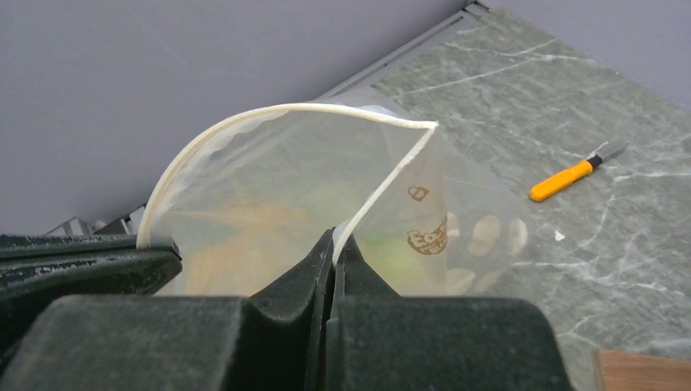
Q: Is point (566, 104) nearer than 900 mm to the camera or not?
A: Yes
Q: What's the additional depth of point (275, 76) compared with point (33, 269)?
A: 392 mm
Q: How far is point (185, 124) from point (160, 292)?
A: 362 mm
